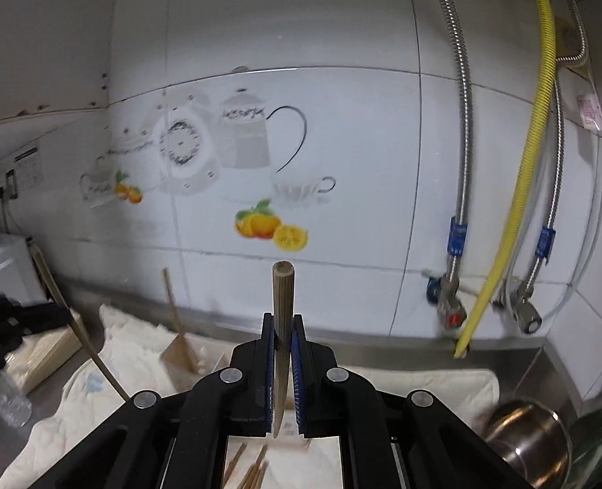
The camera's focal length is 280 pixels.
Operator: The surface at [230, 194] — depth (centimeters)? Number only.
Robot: 35.3
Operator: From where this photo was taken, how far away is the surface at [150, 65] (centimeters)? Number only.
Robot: 29.4
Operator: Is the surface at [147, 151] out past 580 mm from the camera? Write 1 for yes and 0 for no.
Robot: 0
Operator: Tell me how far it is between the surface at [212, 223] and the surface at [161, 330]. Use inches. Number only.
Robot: 8.5
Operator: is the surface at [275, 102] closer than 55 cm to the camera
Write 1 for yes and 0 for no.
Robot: 1
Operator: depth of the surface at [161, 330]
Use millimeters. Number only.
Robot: 416
